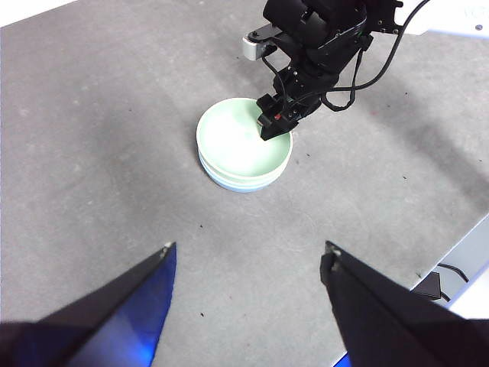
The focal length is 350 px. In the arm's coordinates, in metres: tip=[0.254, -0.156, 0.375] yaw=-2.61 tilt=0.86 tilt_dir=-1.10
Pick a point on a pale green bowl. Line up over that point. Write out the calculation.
Pale green bowl: at (233, 149)
Spot straight below the gripper: (231, 339)
Gap right in the image ≈ -0.005 m
Gap up in the image ≈ 0.268 m
Image right, in the arm's axes = (cos(yaw), sin(yaw)) = (cos(-2.61), sin(-2.61)) = (-0.862, -0.507)
Image up, in the arm's axes = (-sin(yaw), cos(yaw)) = (0.507, -0.862)
Move = gap right * image right + gap up * image up = -0.005 * (-0.862, -0.507) + 0.268 * (0.507, -0.862) = (0.140, -0.228) m
Goal = tip + move = (0.254, -0.156) + (0.140, -0.228) = (0.394, -0.384) m
Length of the move = sqrt(0.140^2 + (-0.228)^2) = 0.268 m
Lined up before moving (within 0.02 m)? 0.268 >= 0.02, so no
